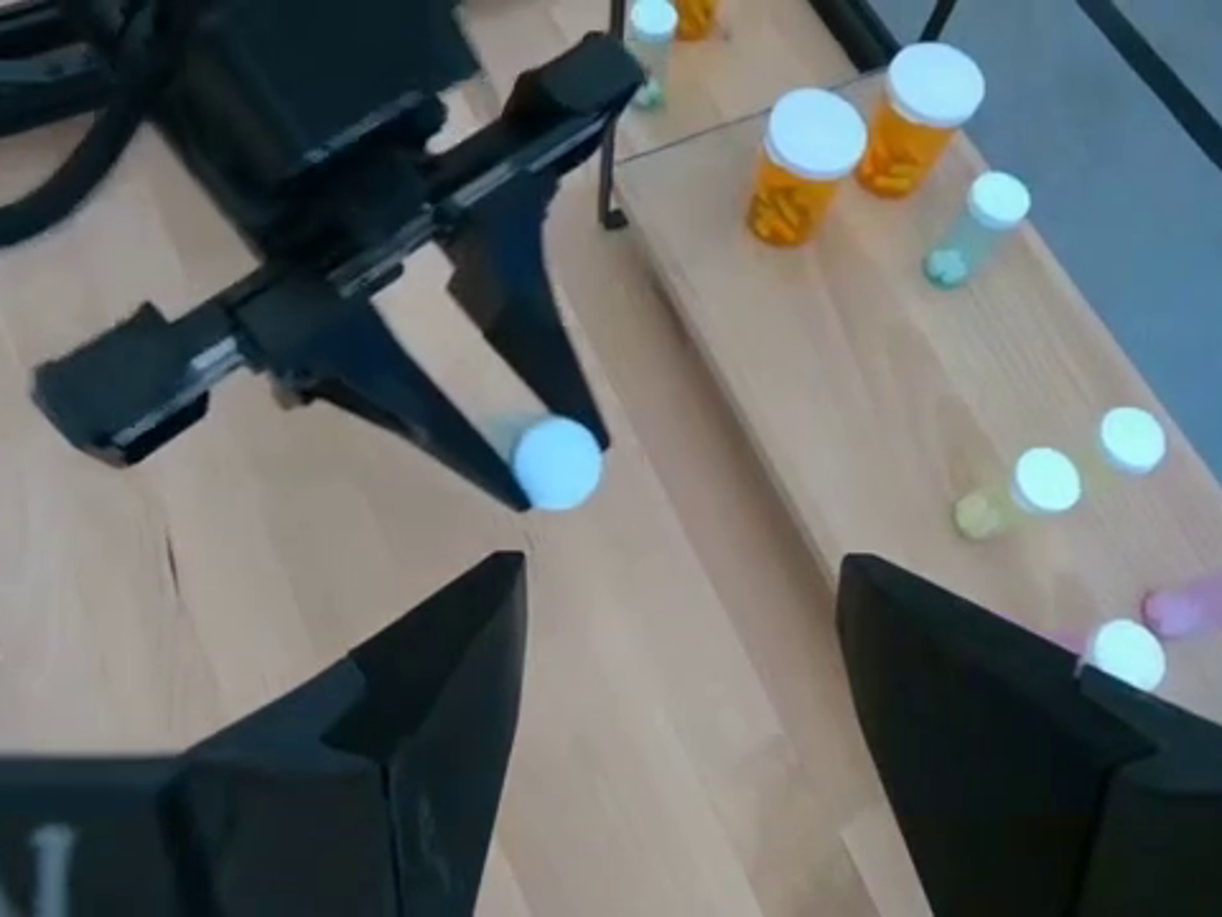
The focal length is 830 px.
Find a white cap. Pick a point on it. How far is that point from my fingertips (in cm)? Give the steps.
Where the fingertips would meet: pixel (683, 585), depth ≈ 10.9 cm
White cap: pixel (935, 77), depth ≈ 38.7 cm
Forward = object depth - fingertip depth = 38.7 - 10.9 = 27.8 cm
Right of the fingertips ≈ 14.7 cm
Down from the fingertips ≈ -19.2 cm
Distance = √(forward² + right² + down²) = √(27.8² + 14.7² + (-19.2)²) = 36.8 cm
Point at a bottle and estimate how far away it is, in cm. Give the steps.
Location: (996, 202)
Edges: (929, 278), (1017, 179)
Apparent size = √((1017 - 929)² + (278 - 179)²) = 132 px
True size ≈ 6.4 cm
Distance from the camera = focal length × true size / apparent size = 830 × 6.4 / 132 = 40.2 cm
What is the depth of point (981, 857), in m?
0.07
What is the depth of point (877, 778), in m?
0.39
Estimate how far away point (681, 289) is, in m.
0.42
